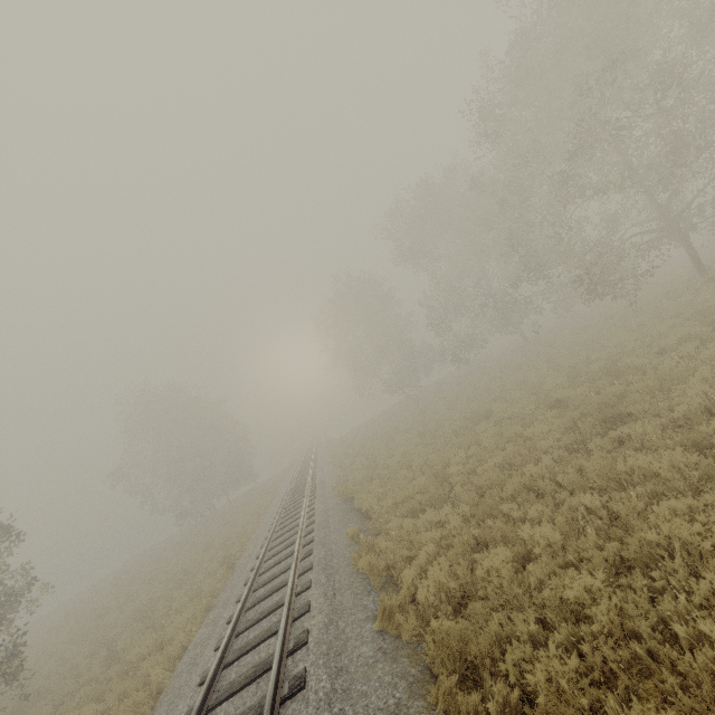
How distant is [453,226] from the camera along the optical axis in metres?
31.6

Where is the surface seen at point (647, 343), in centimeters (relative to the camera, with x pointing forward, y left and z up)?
(1353, -1097, 53)

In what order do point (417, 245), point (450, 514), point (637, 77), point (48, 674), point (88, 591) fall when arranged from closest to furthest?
1. point (450, 514)
2. point (48, 674)
3. point (637, 77)
4. point (417, 245)
5. point (88, 591)

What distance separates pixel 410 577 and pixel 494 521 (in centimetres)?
226

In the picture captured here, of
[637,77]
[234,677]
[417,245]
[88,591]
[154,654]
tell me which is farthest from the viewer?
[88,591]

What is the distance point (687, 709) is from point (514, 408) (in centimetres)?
1210

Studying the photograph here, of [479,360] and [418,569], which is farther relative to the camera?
[479,360]

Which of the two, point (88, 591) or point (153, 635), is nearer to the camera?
point (153, 635)

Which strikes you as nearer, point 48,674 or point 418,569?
point 418,569

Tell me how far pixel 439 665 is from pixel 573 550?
2.76 meters

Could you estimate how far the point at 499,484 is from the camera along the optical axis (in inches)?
359

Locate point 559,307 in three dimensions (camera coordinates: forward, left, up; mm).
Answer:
(28688, -16182, 3989)

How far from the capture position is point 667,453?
19.4ft

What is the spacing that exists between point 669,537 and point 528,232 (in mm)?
20217

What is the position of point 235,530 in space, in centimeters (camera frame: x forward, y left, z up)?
(2397, 820, -1157)

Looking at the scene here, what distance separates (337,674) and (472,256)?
3147cm

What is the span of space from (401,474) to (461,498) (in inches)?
203

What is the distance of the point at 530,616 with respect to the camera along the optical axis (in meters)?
4.82

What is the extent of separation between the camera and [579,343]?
67.0 feet

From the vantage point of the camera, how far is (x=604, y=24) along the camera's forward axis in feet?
56.7
